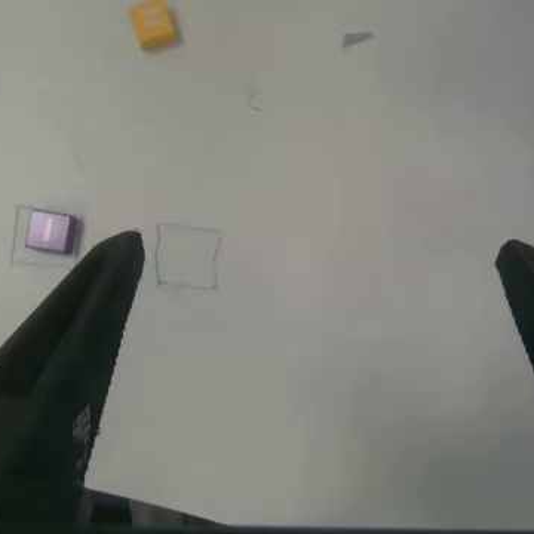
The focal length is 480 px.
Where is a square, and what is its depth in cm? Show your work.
Location: (189, 244)
Edge pixels: (156, 254), (215, 258)
Size in pixels = √((215 - 156)² + (258 - 254)²) = 59 px
Real size ≈ 4.7 cm
Distance = focal length × real size / size in pixels = 480 × 4.7 / 59 = 38.2 cm
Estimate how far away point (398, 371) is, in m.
0.392
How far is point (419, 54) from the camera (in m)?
0.411
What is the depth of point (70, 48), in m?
0.386
